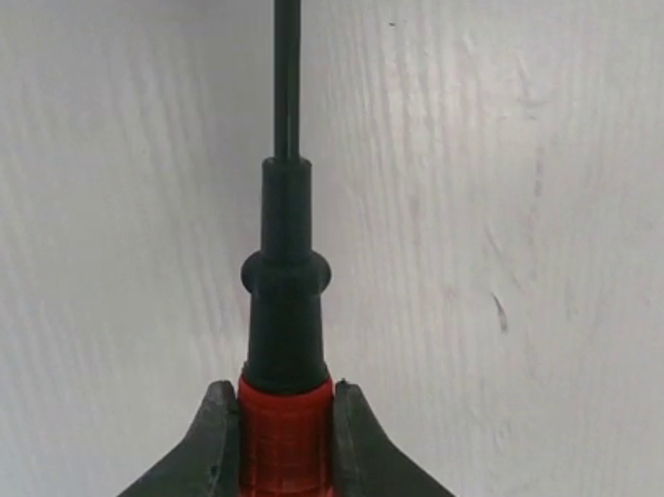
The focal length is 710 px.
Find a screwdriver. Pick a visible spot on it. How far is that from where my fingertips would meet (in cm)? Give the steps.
Where the fingertips would meet: pixel (292, 390), depth ≈ 14.9 cm
Screwdriver: pixel (285, 275), depth ≈ 12.4 cm
Forward = object depth - fingertip depth = 12.4 - 14.9 = -2.5 cm
Right of the fingertips ≈ -0.1 cm
Down from the fingertips ≈ -2.3 cm
Total distance = sqrt(forward^2 + right^2 + down^2) = sqrt((-2.5)^2 + (-0.1)^2 + (-2.3)^2) = 3.4 cm
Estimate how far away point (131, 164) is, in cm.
18.6
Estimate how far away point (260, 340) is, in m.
0.127
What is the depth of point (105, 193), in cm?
19.0
